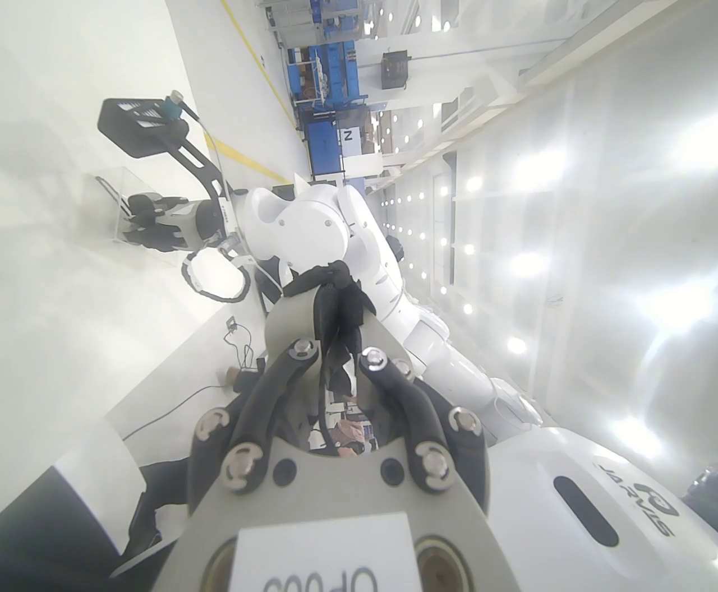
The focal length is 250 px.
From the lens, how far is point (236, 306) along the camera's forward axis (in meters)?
1.996

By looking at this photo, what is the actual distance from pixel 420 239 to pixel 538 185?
3.049 m

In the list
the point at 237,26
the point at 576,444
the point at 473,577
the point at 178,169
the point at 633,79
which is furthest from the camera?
the point at 633,79

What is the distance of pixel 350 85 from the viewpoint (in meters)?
4.787

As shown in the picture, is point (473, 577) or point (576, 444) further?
point (576, 444)

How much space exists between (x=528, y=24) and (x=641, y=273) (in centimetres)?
423.8

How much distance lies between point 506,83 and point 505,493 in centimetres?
618.9

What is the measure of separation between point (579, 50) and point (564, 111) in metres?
0.753

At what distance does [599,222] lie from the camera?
11.877ft

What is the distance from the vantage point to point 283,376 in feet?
0.273

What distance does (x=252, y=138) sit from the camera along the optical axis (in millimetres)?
2846

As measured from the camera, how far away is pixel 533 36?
4.073 meters

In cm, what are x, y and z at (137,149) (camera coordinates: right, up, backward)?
(-18.1, 12.6, -21.8)

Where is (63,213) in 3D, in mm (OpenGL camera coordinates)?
(-289, 82, -256)

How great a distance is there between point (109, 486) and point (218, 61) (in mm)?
3040

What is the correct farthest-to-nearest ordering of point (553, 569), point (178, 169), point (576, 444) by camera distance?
point (178, 169) > point (576, 444) > point (553, 569)

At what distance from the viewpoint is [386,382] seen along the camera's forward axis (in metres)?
0.083

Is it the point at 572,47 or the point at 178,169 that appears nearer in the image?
the point at 178,169

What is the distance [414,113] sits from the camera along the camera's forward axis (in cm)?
608.7

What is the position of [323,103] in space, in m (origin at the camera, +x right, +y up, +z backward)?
(-0.425, 3.808, -4.997)

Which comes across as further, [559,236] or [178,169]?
[559,236]

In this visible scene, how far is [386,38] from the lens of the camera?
175.11 inches

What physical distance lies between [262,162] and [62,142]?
127.65 inches
